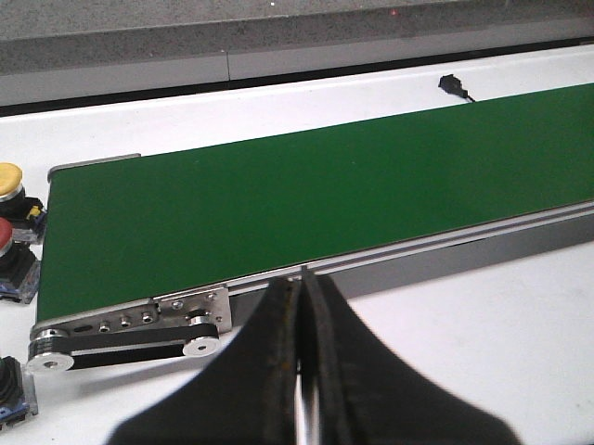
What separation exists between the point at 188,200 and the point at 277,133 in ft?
0.642

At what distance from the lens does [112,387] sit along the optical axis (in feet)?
1.134

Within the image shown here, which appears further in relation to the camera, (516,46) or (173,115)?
(516,46)

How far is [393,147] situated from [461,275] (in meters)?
0.134

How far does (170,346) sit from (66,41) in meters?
0.372

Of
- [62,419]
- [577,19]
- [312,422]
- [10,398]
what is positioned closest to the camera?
[312,422]

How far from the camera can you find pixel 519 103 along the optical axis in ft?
1.569

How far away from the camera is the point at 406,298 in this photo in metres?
0.401

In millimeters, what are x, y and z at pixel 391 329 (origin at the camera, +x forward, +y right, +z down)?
(382, 78, 107)

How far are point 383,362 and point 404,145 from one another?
377 mm

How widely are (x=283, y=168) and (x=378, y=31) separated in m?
0.285

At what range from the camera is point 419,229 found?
36.6 cm

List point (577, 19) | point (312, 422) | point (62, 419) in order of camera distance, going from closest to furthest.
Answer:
1. point (312, 422)
2. point (62, 419)
3. point (577, 19)

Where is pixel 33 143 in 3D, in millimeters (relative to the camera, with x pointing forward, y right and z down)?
(523, -301, -67)

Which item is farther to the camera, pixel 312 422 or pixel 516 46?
pixel 516 46

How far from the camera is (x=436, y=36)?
0.618 m

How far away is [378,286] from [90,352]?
229 mm

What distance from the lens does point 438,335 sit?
14.91 inches

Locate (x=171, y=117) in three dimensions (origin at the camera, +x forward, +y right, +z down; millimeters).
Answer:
(561, -156, -104)

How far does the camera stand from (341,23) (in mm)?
568

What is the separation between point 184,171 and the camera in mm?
403

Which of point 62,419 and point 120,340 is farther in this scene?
point 62,419

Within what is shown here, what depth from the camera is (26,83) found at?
21.22 inches
